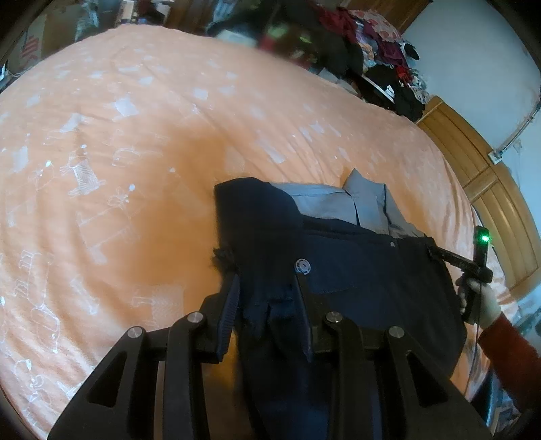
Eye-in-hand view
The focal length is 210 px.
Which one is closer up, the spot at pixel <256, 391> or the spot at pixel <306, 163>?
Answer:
the spot at pixel <256, 391>
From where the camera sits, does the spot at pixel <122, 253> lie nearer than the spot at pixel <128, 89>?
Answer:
yes
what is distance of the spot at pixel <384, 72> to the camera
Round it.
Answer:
roughly 1.02 m
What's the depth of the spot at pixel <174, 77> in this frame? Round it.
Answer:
roughly 0.25 m
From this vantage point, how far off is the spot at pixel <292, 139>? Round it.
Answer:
roughly 0.30 m
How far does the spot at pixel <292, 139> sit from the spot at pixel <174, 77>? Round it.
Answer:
roughly 0.22 m
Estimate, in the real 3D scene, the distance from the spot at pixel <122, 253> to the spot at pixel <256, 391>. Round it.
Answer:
roughly 0.12 m
